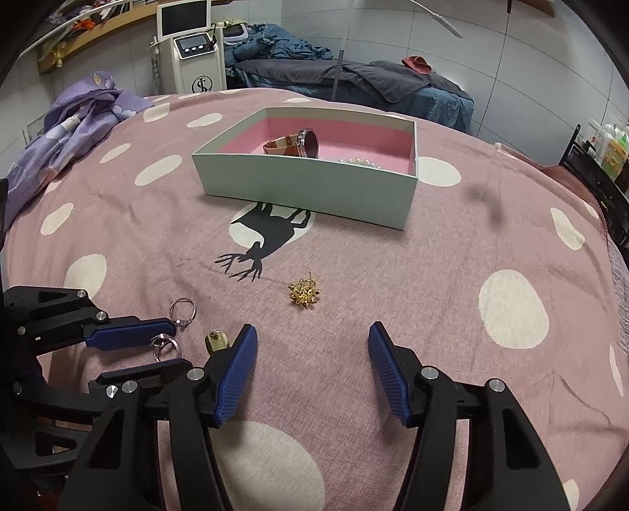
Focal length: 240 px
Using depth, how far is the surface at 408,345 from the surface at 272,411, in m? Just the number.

0.077

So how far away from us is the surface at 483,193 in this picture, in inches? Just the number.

8.2

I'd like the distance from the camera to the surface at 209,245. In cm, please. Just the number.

17.2

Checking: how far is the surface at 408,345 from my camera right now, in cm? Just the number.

11.7

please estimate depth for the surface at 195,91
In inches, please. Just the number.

39.7

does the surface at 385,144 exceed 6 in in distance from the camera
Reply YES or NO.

YES

